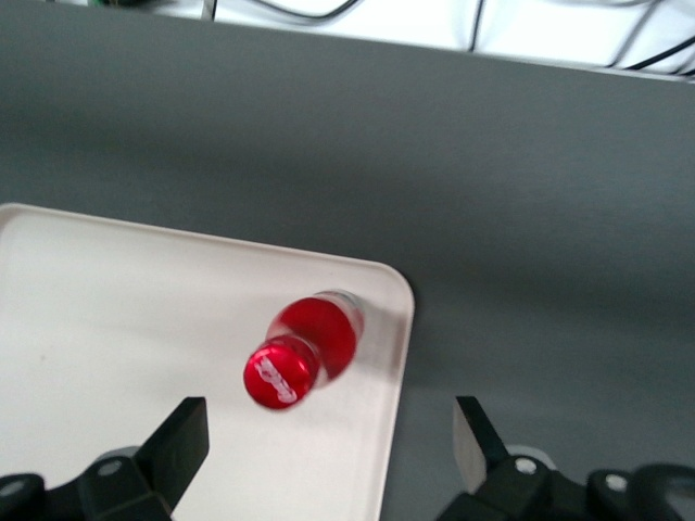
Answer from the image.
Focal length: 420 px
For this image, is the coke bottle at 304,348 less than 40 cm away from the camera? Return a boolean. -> True
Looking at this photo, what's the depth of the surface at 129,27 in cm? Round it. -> 36
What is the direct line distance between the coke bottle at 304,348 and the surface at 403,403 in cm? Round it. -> 17
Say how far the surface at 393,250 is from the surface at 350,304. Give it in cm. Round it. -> 7
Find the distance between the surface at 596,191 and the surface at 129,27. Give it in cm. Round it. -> 42
